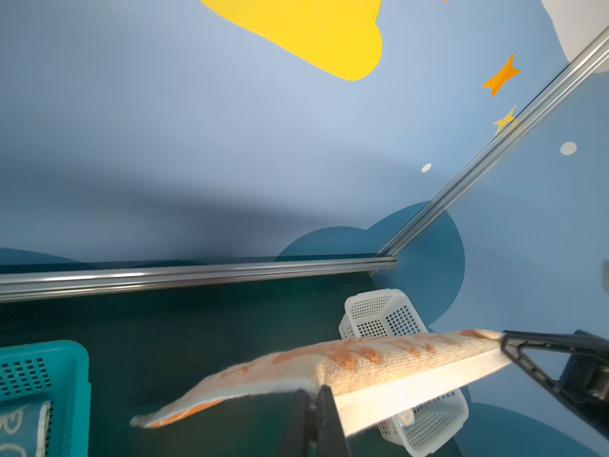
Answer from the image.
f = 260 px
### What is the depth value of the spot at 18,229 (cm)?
39

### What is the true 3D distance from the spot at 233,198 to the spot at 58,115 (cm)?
24

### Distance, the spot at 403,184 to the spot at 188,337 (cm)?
57

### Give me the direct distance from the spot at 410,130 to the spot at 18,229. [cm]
66

